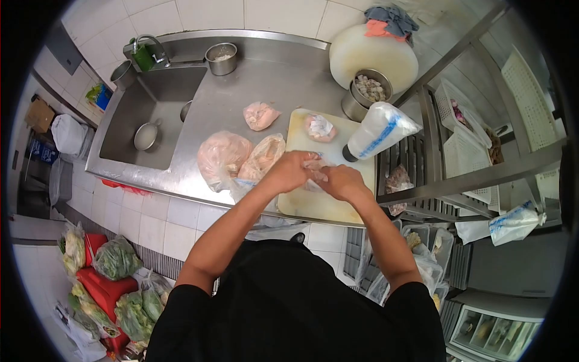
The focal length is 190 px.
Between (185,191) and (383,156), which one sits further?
(383,156)

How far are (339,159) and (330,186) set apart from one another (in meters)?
0.276

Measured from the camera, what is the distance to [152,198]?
1305 millimetres

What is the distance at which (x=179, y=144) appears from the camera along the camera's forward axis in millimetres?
605

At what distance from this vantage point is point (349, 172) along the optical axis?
0.407 meters

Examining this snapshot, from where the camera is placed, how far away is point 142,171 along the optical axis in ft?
1.883

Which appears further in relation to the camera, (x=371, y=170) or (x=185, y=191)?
(x=371, y=170)

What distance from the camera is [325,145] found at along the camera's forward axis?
0.637m

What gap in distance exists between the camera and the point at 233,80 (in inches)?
26.95

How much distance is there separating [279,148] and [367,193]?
341 mm

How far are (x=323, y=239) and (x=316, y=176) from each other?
3.575 ft

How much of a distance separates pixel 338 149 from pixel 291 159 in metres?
0.343

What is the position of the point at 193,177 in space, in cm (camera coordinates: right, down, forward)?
(-34.9, -3.6, 60.0)

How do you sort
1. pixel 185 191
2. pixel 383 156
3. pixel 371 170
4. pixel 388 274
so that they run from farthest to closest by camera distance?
pixel 383 156
pixel 371 170
pixel 185 191
pixel 388 274

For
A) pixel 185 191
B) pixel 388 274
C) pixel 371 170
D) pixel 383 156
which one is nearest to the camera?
pixel 388 274

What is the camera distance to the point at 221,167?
0.524 metres

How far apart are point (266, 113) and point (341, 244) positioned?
1257 millimetres

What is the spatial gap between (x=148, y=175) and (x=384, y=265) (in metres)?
0.825

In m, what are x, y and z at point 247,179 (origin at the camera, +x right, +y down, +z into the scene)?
(-0.135, -0.024, 0.577)

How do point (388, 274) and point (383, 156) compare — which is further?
point (383, 156)

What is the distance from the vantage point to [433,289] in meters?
0.874

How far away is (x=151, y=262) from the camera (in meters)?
1.246

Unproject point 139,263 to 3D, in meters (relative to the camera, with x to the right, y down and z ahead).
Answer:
(-1.371, 0.695, 1.160)
